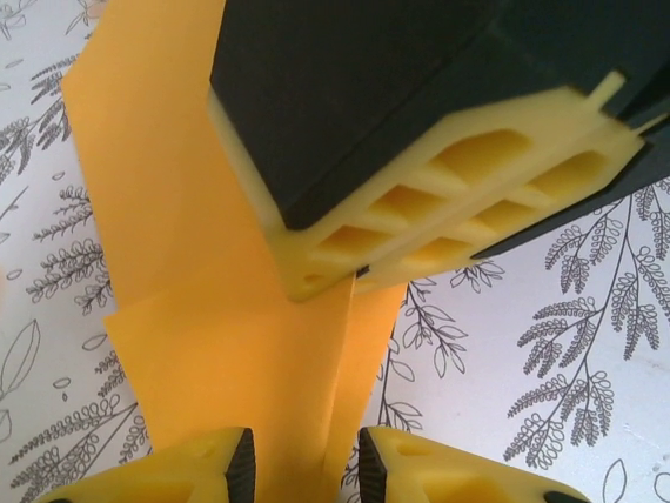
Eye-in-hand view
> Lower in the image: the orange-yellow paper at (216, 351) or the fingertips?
The fingertips are lower in the image.
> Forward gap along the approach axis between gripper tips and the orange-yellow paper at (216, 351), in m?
0.027 meters from the fingertips.
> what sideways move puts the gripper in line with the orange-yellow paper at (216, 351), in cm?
2.3 centimeters left.
